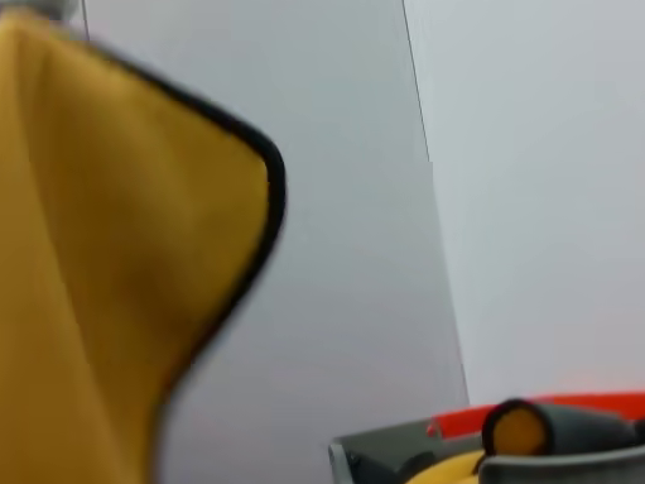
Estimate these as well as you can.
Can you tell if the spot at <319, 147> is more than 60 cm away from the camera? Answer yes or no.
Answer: Yes
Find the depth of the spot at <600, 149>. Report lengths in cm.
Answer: 68.0
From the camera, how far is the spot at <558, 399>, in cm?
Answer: 74.6
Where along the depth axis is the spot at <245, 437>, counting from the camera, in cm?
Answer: 80.3
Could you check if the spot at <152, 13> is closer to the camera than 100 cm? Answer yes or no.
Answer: Yes
